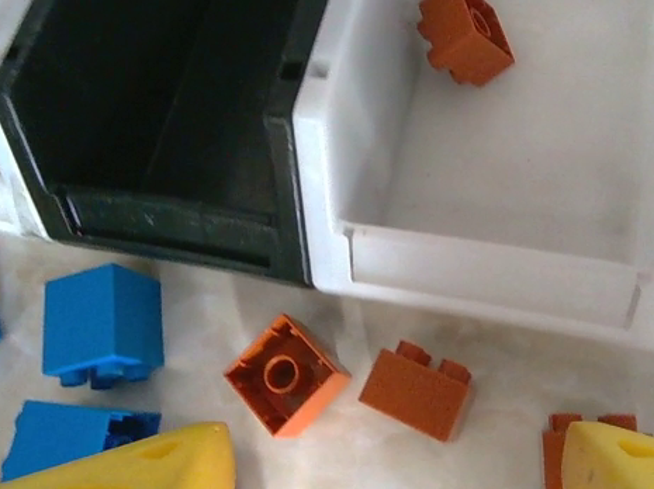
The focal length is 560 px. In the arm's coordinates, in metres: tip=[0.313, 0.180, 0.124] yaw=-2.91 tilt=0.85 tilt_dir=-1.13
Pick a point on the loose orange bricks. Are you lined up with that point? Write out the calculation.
Loose orange bricks: at (283, 373)
Where the gripper would land if lowered straight down: (470, 453)
Gap right in the image ≈ -0.065 m
Gap up in the image ≈ 0.028 m
Image right, in the arm's axes = (cos(yaw), sin(yaw)) = (cos(-2.91), sin(-2.91)) = (-0.973, -0.230)
Image up, in the arm's axes = (-sin(yaw), cos(yaw)) = (0.230, -0.973)
Move = gap right × image right + gap up × image up = -0.065 × (-0.973, -0.230) + 0.028 × (0.230, -0.973) = (0.070, -0.012) m
Target = tip + move = (0.313, 0.180) + (0.070, -0.012) = (0.383, 0.168) m
Distance to move = √(0.070² + (-0.012)²) = 0.071 m
Lined up (within 0.02 m)? 0.071 ≥ 0.02, so no
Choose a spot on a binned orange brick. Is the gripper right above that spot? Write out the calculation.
Binned orange brick: at (466, 28)
Where the gripper would land if lowered straight down: (470, 453)
Gap right in the image ≈ 0.011 m
Gap up in the image ≈ 0.152 m
Image right, in the arm's axes = (cos(yaw), sin(yaw)) = (cos(-2.91), sin(-2.91)) = (-0.973, -0.230)
Image up, in the arm's axes = (-sin(yaw), cos(yaw)) = (0.230, -0.973)
Move = gap right × image right + gap up × image up = 0.011 × (-0.973, -0.230) + 0.152 × (0.230, -0.973) = (0.024, -0.150) m
Target = tip + move = (0.313, 0.180) + (0.024, -0.150) = (0.337, 0.030) m
Distance to move = √(0.024² + (-0.150)²) = 0.152 m
Lined up (within 0.02 m)? 0.152 ≥ 0.02, so no
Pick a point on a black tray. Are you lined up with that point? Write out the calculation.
Black tray: at (186, 52)
Where the gripper would land if lowered straight down: (470, 453)
Gap right in the image ≈ -0.130 m
Gap up in the image ≈ 0.190 m
Image right, in the arm's axes = (cos(yaw), sin(yaw)) = (cos(-2.91), sin(-2.91)) = (-0.973, -0.230)
Image up, in the arm's axes = (-sin(yaw), cos(yaw)) = (0.230, -0.973)
Move = gap right × image right + gap up × image up = -0.130 × (-0.973, -0.230) + 0.190 × (0.230, -0.973) = (0.170, -0.155) m
Target = tip + move = (0.313, 0.180) + (0.170, -0.155) = (0.483, 0.025) m
Distance to move = √(0.170² + (-0.155)²) = 0.230 m
Lined up (within 0.02 m)? 0.230 ≥ 0.02, so no
